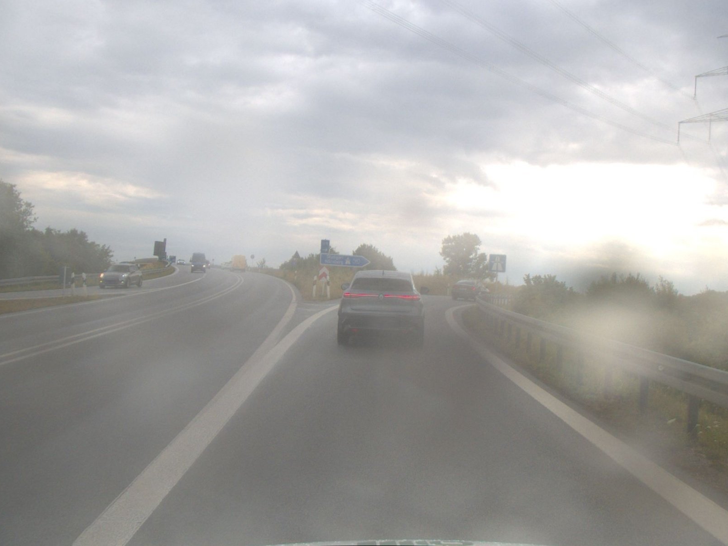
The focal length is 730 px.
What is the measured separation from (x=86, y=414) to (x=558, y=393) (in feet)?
18.9

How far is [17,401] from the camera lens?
8308 millimetres

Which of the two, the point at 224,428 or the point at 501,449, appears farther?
the point at 224,428

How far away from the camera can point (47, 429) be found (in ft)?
22.6

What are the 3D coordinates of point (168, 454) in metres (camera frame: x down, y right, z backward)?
(1.37, -1.55, -5.87)

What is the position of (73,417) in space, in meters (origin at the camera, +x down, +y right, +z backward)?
(1.41, -2.96, -7.56)

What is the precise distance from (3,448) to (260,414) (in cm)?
241

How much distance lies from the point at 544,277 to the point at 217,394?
29.2 m

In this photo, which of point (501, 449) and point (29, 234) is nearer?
point (501, 449)

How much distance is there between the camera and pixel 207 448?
6166 mm

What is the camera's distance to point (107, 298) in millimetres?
31721

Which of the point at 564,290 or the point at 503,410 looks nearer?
the point at 503,410

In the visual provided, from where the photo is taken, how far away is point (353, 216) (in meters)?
37.7

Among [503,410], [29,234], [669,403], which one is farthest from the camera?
[29,234]

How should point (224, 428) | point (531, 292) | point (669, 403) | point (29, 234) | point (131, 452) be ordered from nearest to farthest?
point (131, 452) < point (224, 428) < point (669, 403) < point (531, 292) < point (29, 234)

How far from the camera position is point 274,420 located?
7355mm

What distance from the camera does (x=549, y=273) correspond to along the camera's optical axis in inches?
1510

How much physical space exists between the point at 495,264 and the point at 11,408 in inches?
1194

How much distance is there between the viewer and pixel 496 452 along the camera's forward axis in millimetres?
6225

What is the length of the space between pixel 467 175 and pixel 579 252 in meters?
6.49

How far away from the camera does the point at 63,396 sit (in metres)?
8.61

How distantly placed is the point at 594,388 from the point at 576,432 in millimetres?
3482

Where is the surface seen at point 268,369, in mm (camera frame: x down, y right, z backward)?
(1375, -1423, -11019)
